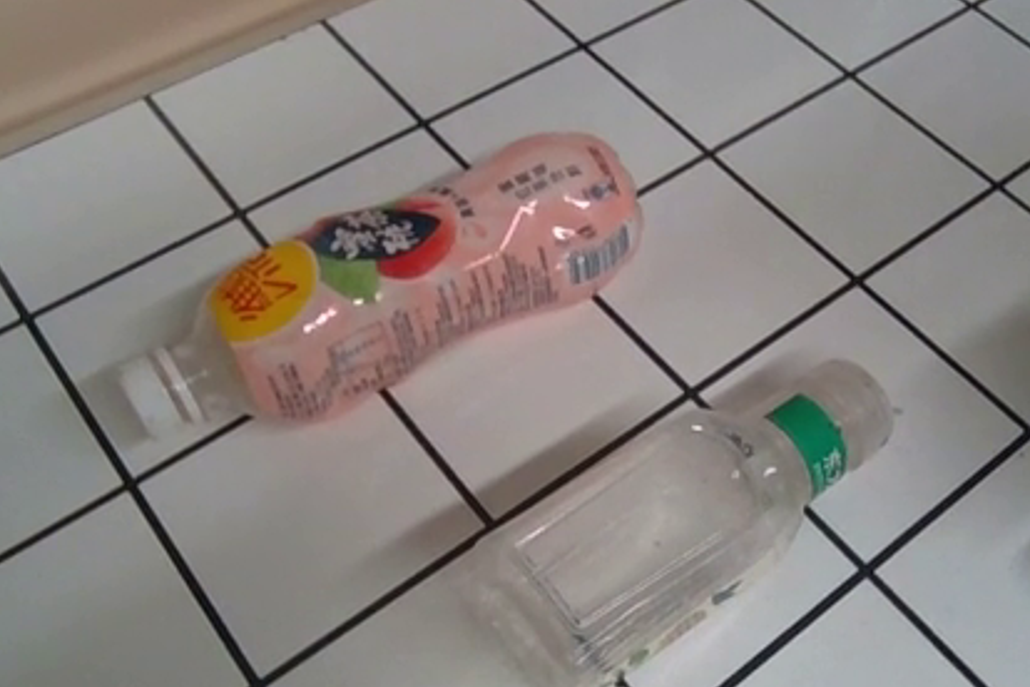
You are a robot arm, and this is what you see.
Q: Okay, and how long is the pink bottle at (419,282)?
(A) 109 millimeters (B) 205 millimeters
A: (B)
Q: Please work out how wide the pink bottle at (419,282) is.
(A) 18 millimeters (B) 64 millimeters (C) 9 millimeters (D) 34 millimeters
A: (B)
